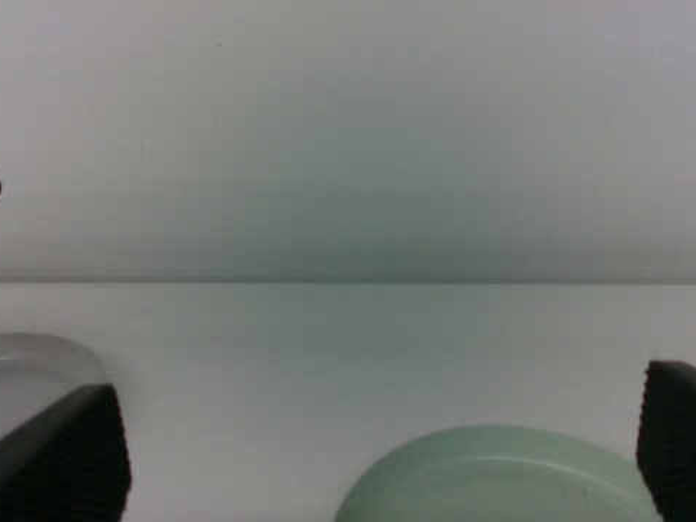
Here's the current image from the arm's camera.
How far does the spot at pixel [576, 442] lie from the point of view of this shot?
0.408 metres

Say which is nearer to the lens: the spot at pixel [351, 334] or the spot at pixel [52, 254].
The spot at pixel [351, 334]

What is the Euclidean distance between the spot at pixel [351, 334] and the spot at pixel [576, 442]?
0.196 metres

